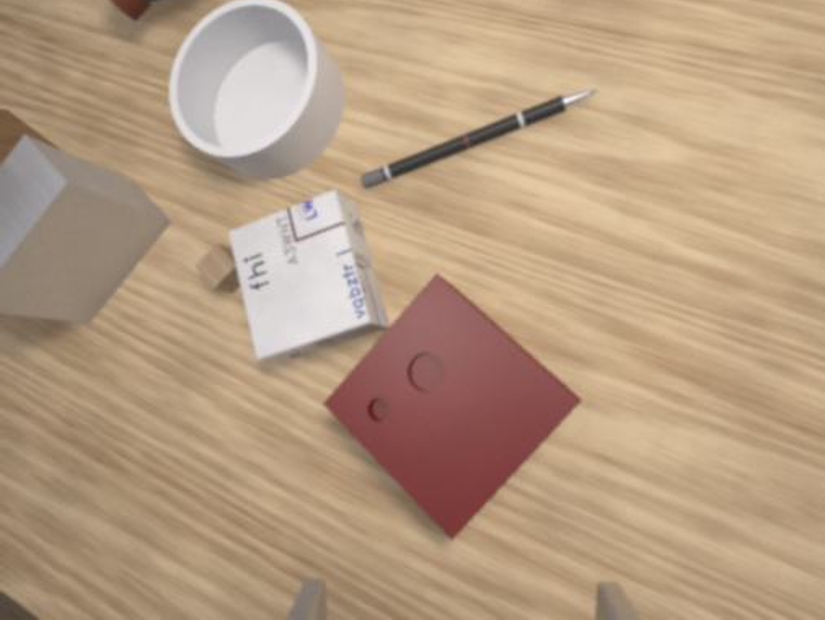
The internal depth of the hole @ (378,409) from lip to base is 0.7 centimetres.
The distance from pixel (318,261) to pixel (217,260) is 6.5 centimetres.
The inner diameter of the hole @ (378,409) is 1.0 centimetres.
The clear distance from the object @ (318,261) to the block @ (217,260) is 0.6 centimetres.
